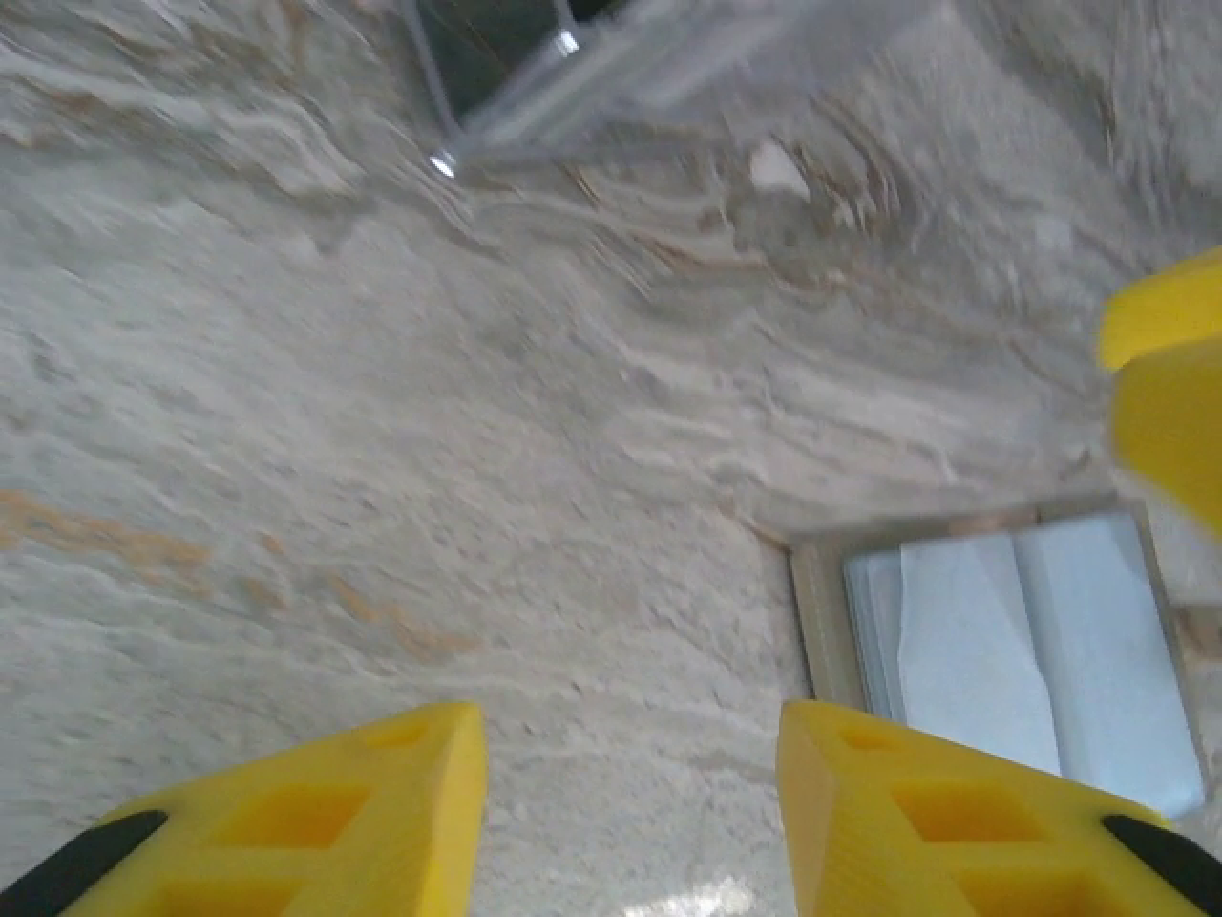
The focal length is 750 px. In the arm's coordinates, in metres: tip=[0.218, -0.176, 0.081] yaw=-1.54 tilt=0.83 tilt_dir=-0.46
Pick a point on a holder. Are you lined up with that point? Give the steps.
Holder: at (993, 650)
Where the gripper would land if lowered vertically: (474, 710)
Gap right in the image ≈ 0.157 m
Gap up in the image ≈ 0.013 m
Image right, in the arm's axes = (cos(yaw), sin(yaw)) = (cos(-1.54), sin(-1.54)) = (0.031, -1.000)
Image up, in the arm's axes = (-sin(yaw), cos(yaw)) = (1.000, 0.031)
Move = gap right · image right + gap up · image up = 0.157 · (0.031, -1.000) + 0.013 · (1.000, 0.031) = (0.018, -0.157) m
Target = tip + move = (0.218, -0.176) + (0.018, -0.157) = (0.236, -0.333) m
Distance to move = √(0.018² + (-0.157)²) = 0.158 m
Lined up (within 0.02 m)? 0.158 ≥ 0.02, so no
